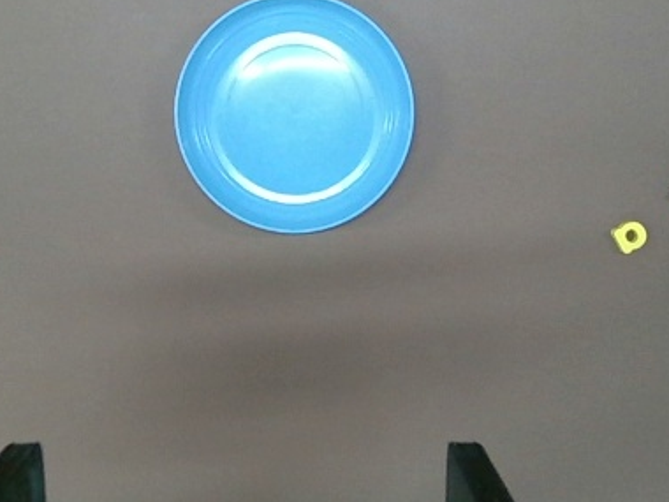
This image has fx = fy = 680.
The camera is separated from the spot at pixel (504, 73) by 0.578 m.
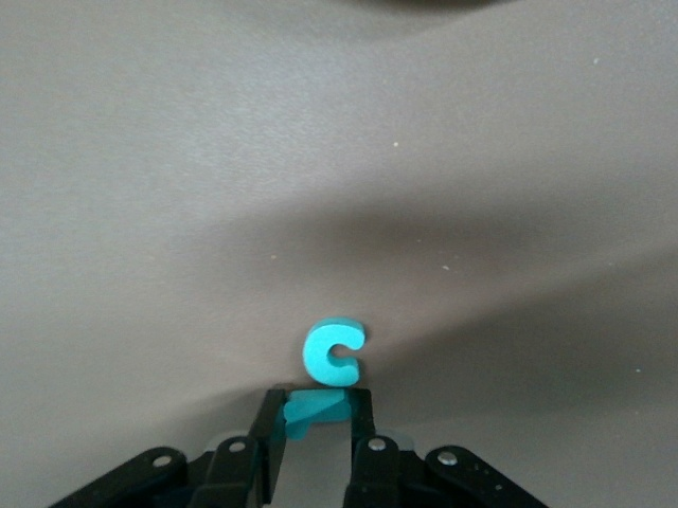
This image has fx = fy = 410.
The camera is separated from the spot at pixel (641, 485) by 0.167 m.
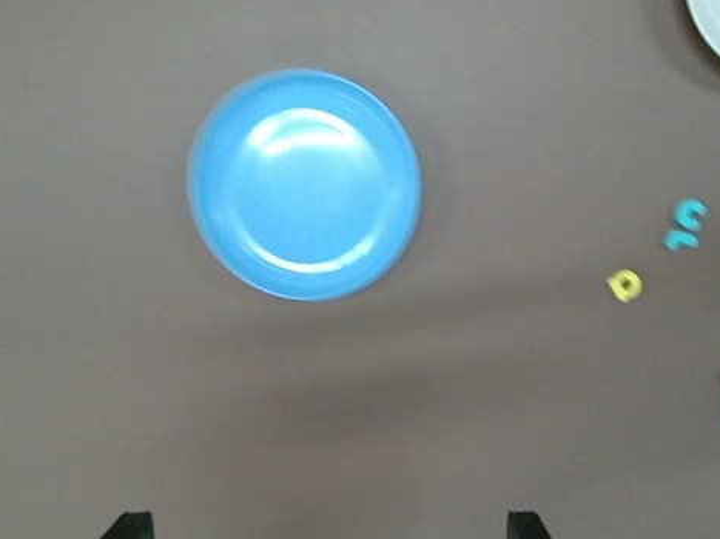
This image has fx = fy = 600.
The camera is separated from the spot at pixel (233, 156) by 0.535 m.
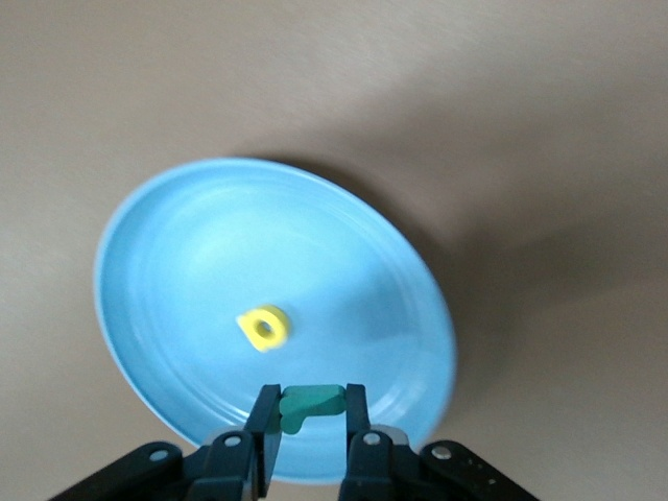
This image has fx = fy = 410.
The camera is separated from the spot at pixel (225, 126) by 0.197 m.
